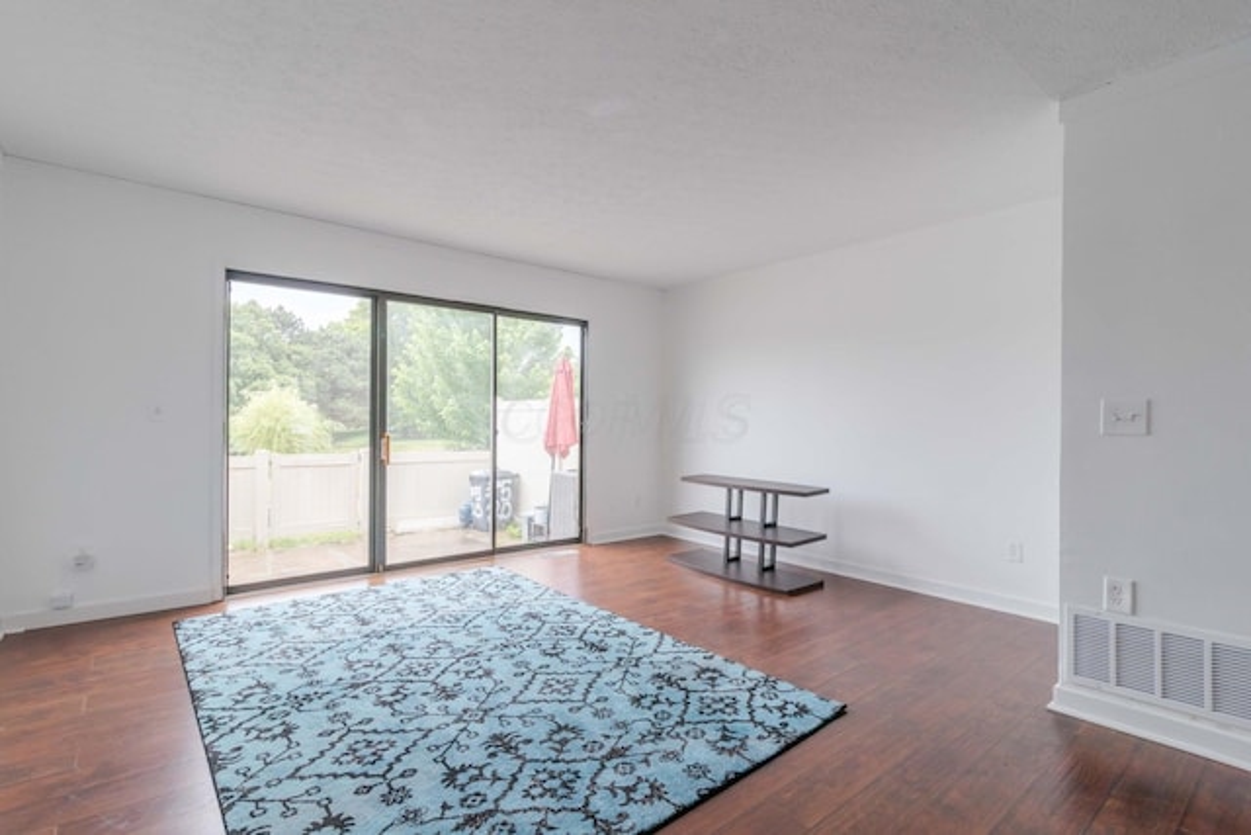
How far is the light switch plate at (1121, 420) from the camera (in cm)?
240.2
